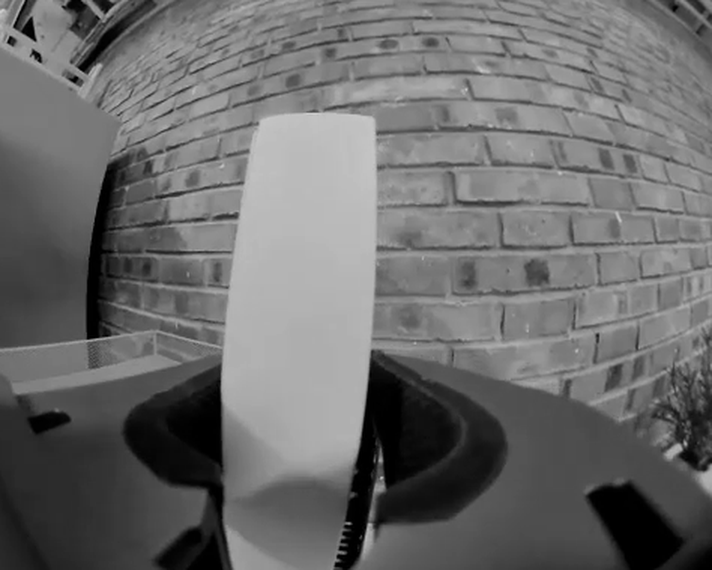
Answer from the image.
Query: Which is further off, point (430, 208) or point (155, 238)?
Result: point (155, 238)
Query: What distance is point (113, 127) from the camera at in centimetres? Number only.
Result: 25.2
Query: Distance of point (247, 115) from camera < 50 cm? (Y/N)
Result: Y.
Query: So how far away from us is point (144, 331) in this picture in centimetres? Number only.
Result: 30.9
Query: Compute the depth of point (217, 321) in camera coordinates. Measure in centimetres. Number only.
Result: 32.0
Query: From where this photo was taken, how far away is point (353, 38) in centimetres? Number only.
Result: 28.2
